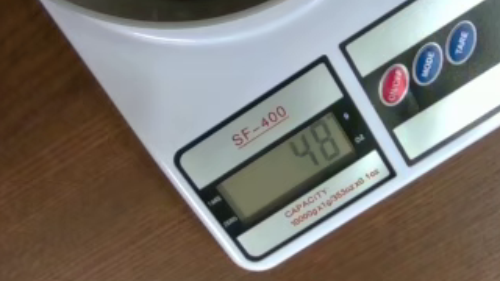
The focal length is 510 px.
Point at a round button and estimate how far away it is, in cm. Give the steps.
Pixel: (427, 55)
Edges: (428, 44), (428, 85)
Apparent size = 85 - 44 = 41 px
True size: about 1.5 cm
Depth = focal length * true size / apparent size = 510 * 1.5 / 41 = 18.7 cm
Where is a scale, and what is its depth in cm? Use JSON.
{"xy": [471, 114], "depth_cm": 19.6}
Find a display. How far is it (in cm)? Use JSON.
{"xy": [299, 174], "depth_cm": 19.7}
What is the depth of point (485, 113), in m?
0.196
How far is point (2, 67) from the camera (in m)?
0.203
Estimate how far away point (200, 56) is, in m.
0.180
